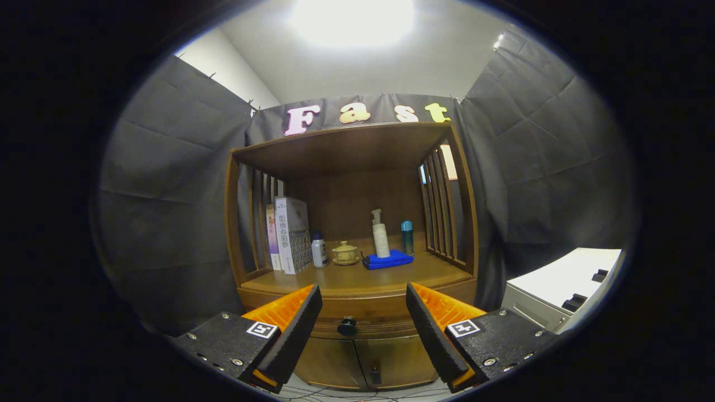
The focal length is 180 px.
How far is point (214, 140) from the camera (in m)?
0.80
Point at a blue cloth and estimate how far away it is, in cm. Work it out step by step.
Location: (398, 258)
Endpoints: (362, 263), (407, 255)
Size in pixels = sqrt((407 - 362)^2 + (263 - 255)^2) = 46 px
True size: about 13.6 cm
Distance from the camera = focal length * true size / size in pixels = 180 * 13.6 / 46 = 53.2 cm
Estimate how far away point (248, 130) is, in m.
1.09
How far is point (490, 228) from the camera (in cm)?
95.2
